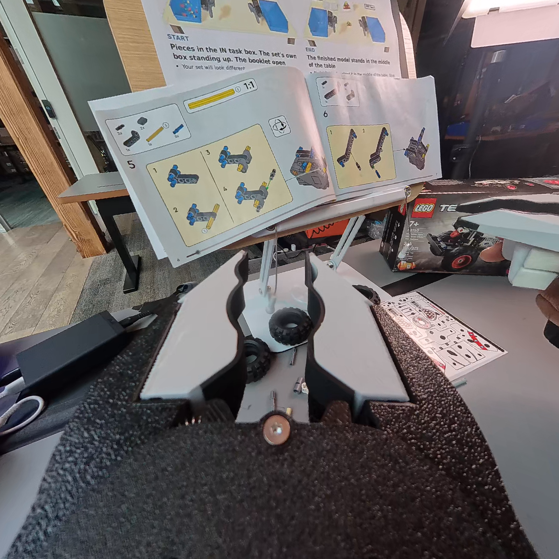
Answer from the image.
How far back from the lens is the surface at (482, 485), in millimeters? roughly 47 millimeters
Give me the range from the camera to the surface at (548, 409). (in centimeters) roughly 22.8 centimeters
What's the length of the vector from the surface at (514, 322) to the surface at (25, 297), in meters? roughly 2.420 meters
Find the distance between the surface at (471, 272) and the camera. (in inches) roughly 16.2 inches
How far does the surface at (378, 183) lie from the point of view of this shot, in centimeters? roughly 28.0 centimeters
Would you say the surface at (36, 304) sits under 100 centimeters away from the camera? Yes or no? no
